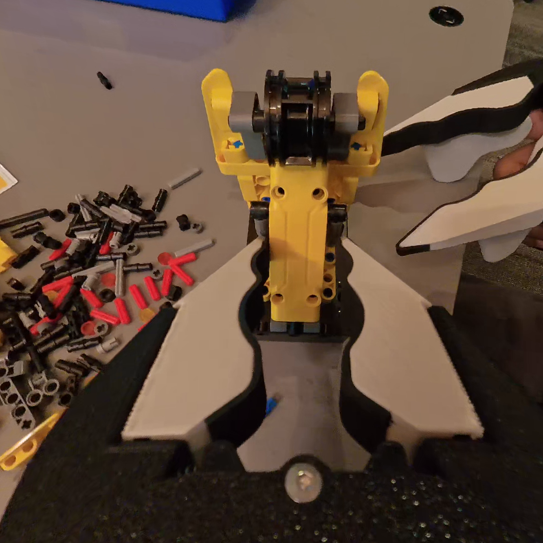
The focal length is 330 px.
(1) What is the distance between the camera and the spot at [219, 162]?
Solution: Along the camera's viewing axis, the spot at [219, 162] is 14.4cm out.
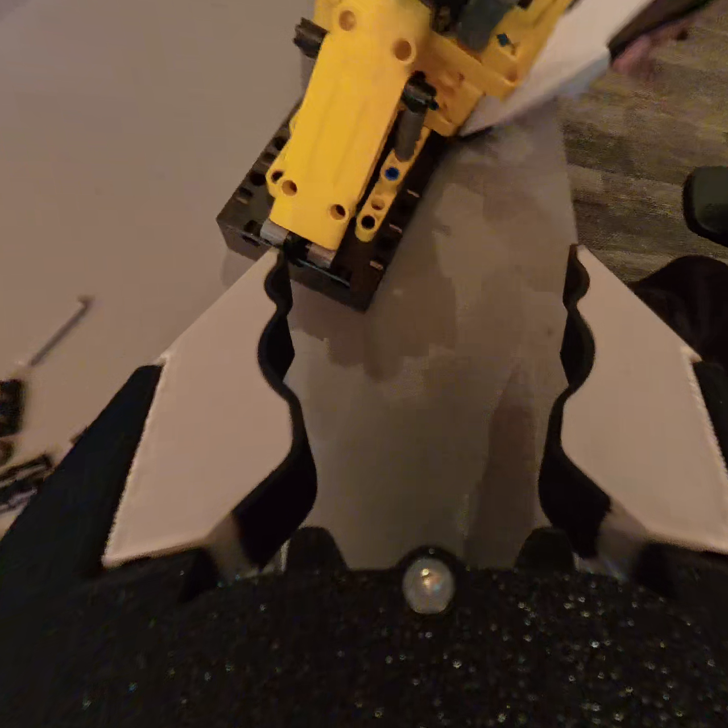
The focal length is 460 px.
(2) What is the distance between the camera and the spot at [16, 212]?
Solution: Along the camera's viewing axis, the spot at [16, 212] is 16.8cm out.
